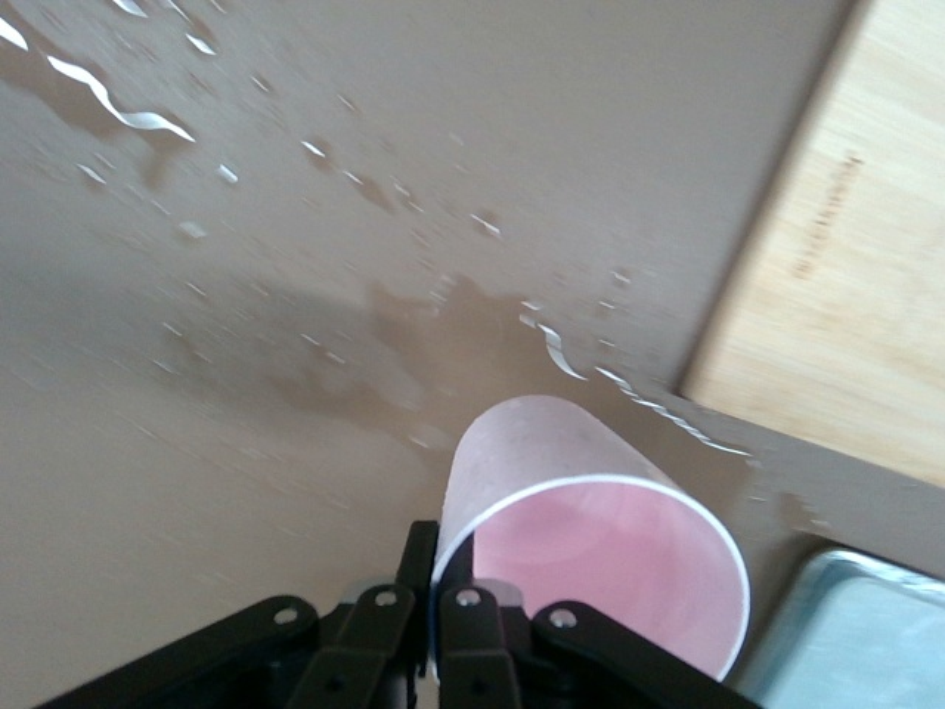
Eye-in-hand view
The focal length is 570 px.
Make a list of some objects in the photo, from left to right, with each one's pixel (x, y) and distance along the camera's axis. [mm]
- wooden cutting board: [827, 330]; 323 mm
- metal tray: [855, 629]; 349 mm

